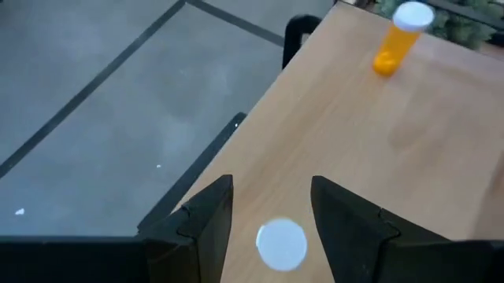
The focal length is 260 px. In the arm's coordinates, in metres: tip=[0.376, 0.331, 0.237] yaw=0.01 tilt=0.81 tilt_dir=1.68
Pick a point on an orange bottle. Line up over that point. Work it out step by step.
Orange bottle: at (397, 38)
Where the gripper would land: (279, 223)
Gap right in the picture ≈ 0.105 m
Gap up in the picture ≈ 0.143 m
Picture right, in the arm's axes = (cos(yaw), sin(yaw)) = (cos(0.01), sin(0.01)) = (1.000, 0.010)
Picture up, in the arm's axes = (-sin(yaw), cos(yaw)) = (-0.010, 1.000)
Move = gap right × picture right + gap up × picture up = 0.105 × (1.000, 0.010) + 0.143 × (-0.010, 1.000) = (0.104, 0.144) m
New position = tip + move = (0.376, 0.331) + (0.104, 0.144) = (0.480, 0.475) m
Distance to move = √(0.104² + 0.144²) = 0.178 m
Already lined up (within 0.02 m)? 0.178 ≥ 0.02, so no
